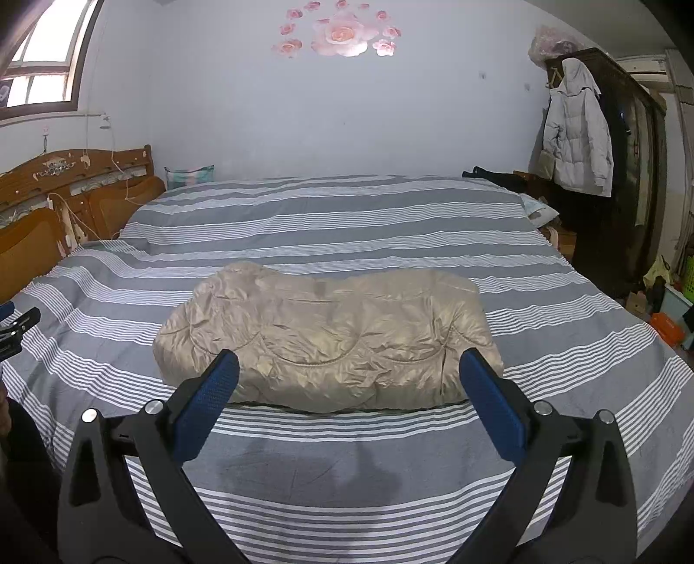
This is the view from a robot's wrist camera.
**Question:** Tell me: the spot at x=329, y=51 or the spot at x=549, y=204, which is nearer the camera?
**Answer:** the spot at x=329, y=51

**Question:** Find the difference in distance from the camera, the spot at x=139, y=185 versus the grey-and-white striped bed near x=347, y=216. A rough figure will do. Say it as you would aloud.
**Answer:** twenty-two centimetres

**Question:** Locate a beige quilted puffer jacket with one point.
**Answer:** x=330, y=339

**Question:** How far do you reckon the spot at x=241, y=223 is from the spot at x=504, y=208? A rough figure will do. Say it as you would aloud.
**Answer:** one hundred twenty-two centimetres

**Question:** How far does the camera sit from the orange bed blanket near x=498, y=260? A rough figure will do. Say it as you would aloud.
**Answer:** not in view

